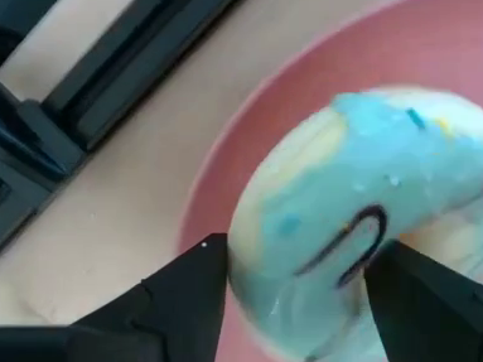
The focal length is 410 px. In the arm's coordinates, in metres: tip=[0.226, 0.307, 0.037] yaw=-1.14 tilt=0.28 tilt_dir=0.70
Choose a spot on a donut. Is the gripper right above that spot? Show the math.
Donut: at (400, 167)
Spot straight below the gripper: (299, 253)
Gap right in the picture ≈ 0.022 m
Gap up in the picture ≈ 0.023 m
Picture right, in the arm's axes = (cos(yaw), sin(yaw)) = (cos(-1.14), sin(-1.14)) = (0.418, -0.909)
Picture up, in the arm's axes = (-sin(yaw), cos(yaw)) = (0.909, 0.418)
Move = gap right × picture right + gap up × picture up = 0.022 × (0.418, -0.909) + 0.023 × (0.909, 0.418) = (0.030, -0.010) m
New position = tip + move = (0.226, 0.307) + (0.030, -0.010) = (0.256, 0.297) m
Distance to move = √(0.030² + (-0.010)²) = 0.032 m
Lined up (within 0.02 m)? 0.032 ≥ 0.02, so no
